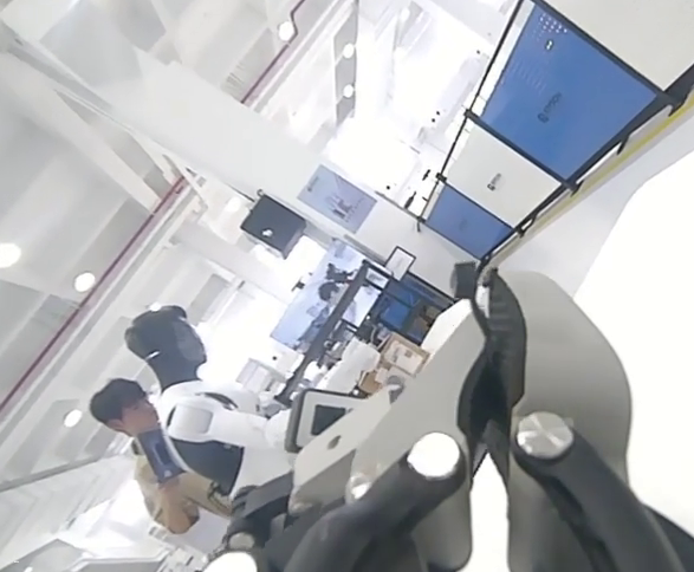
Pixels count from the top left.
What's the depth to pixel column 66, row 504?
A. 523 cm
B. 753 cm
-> A
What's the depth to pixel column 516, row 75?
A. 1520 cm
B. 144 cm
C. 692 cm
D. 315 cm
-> D
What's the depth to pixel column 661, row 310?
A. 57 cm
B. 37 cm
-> B
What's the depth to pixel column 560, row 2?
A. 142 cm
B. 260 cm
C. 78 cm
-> B
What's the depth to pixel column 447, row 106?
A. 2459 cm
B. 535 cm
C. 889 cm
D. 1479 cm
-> B
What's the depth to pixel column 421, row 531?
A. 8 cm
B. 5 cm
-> A
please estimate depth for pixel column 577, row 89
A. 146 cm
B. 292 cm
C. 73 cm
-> B
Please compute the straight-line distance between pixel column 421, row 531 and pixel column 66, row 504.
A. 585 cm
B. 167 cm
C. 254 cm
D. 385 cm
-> A
